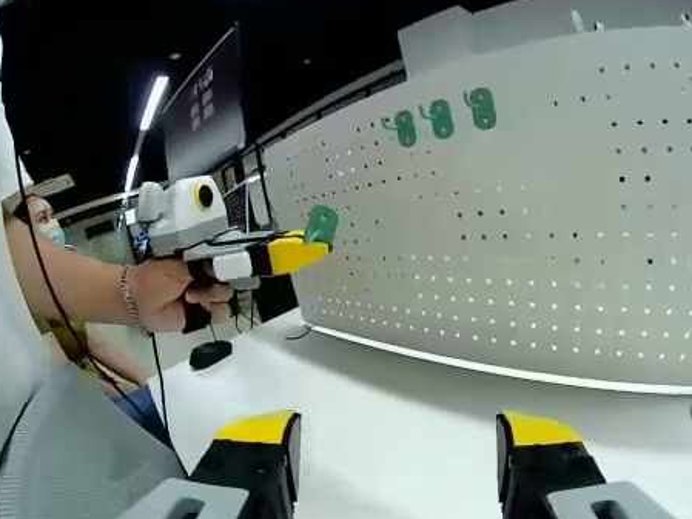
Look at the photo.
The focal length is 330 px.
Is the surface at (x=265, y=458) nearer to the camera than the surface at (x=406, y=387), or the other way round?
surface at (x=265, y=458)

At what distance from the camera does the surface at (x=518, y=398) appear? Measure in cm.
30.7

Looking at this photo, is the surface at (x=440, y=194) farther from the camera than the surface at (x=248, y=448)?
yes

Need depth of the surface at (x=210, y=419) from the camera. Measure in cm.
40.4

I need the actual distance from the surface at (x=210, y=419) to the surface at (x=248, y=448), not the on-screen one. Measure in cm.
40.9

What is the distance between the camera and the surface at (x=359, y=415)? Measure in cm.
36.2

distance from the surface at (x=265, y=458) to the surface at (x=359, y=415)? Measure in cm.
31.8

